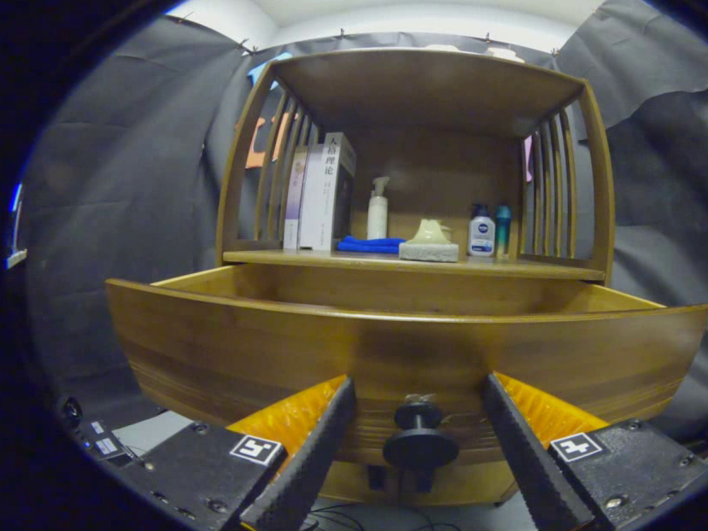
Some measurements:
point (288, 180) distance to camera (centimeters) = 54
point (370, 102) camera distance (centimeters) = 51
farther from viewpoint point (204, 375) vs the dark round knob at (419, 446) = point (204, 375)
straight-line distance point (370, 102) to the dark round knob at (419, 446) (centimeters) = 65
